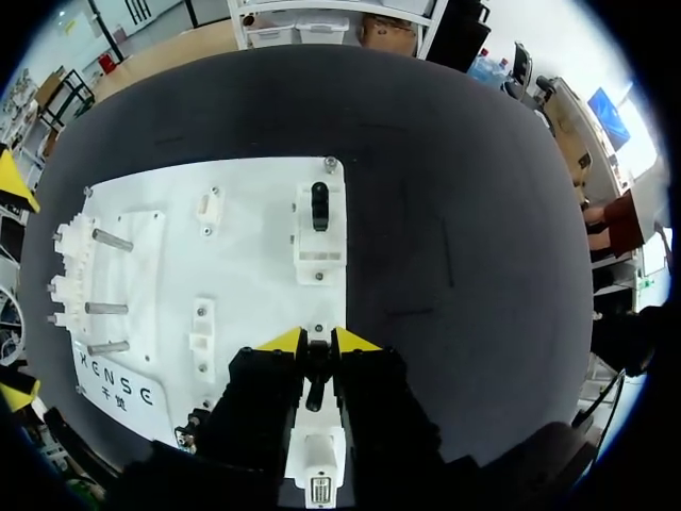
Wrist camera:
From where this photo was taken, how far away is the spot at pixel column 386, row 162? Answer in cm. Answer: 17.0 centimetres
I'd like the distance from the camera to the spot at pixel column 218, row 378. Answer in cm. Answer: 12.1 centimetres
What distance separates the spot at pixel column 218, row 278 from the spot at pixel column 430, row 284? Answer in cm. Answer: 14.6 centimetres
Is the camera closer to the spot at pixel column 218, row 278 than to the spot at pixel column 370, row 204? Answer: yep
How far is the spot at pixel column 315, row 291 from me, looking through this camera? Answer in cm. Answer: 13.7 centimetres
What is the direct line distance between the spot at pixel column 315, row 291 and the spot at pixel column 386, row 162? Answer in cm. Answer: 11.6 centimetres
Straight-line distance, the spot at pixel column 218, row 378 to the spot at pixel column 370, row 204? Answer in cm. Answer: 16.4 centimetres
Can you tell how far the spot at pixel column 430, row 284 is from the camera? Answer in cm. Answer: 14.8 centimetres
